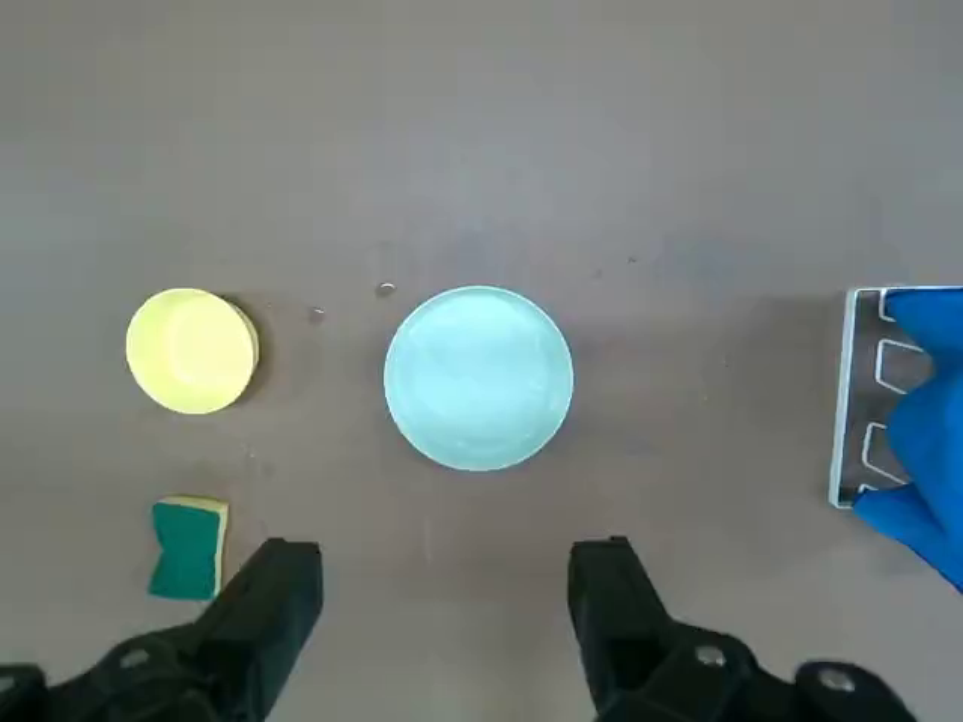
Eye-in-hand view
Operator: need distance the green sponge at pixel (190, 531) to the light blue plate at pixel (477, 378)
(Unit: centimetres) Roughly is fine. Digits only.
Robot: 34
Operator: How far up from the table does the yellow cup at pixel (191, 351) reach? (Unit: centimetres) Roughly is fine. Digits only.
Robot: 4
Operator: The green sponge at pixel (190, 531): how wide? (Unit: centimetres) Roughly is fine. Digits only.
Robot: 6
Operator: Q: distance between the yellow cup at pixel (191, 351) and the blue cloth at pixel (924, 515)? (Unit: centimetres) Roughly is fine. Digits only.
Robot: 68
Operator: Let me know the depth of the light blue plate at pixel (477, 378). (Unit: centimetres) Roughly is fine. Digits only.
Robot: 58
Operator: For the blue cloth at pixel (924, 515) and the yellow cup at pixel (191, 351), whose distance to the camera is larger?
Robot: yellow cup
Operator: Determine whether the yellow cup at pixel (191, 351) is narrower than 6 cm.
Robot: No
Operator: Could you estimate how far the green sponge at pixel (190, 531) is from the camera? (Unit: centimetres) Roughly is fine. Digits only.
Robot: 60
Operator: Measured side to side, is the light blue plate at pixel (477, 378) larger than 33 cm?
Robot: No
